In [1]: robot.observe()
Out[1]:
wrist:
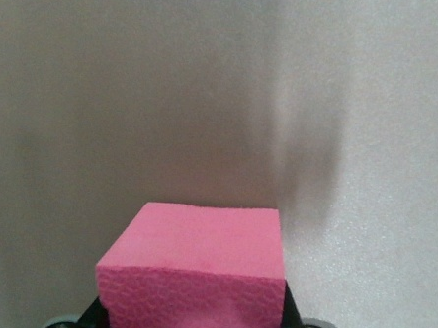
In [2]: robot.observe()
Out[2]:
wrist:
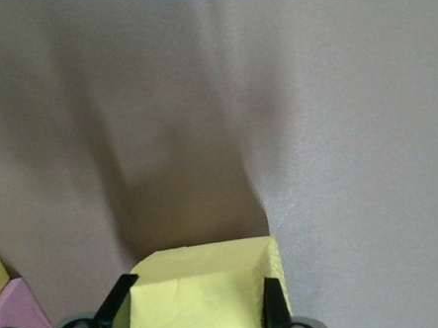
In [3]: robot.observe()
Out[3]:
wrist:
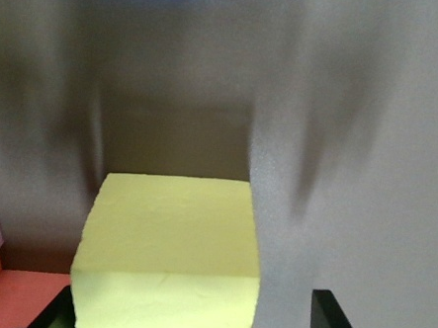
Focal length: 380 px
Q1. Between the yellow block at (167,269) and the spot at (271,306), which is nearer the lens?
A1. The yellow block at (167,269)

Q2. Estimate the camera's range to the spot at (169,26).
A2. ~13.9 cm

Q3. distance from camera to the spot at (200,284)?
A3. ~11.8 cm

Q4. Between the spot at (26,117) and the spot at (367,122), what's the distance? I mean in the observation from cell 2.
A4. ~15.7 cm

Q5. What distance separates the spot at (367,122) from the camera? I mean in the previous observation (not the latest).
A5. ~17.8 cm

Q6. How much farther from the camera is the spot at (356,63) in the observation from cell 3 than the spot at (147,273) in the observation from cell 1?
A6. 2.5 cm

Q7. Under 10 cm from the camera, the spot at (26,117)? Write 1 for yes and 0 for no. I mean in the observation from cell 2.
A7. 0

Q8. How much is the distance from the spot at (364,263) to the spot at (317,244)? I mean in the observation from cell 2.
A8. ~3.0 cm

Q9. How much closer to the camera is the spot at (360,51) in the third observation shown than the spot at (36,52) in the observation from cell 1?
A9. 3.2 cm

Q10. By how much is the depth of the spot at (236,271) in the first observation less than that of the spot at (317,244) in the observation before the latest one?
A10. 8.3 cm

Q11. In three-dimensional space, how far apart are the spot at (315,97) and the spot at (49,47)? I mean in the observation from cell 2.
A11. ~11.9 cm

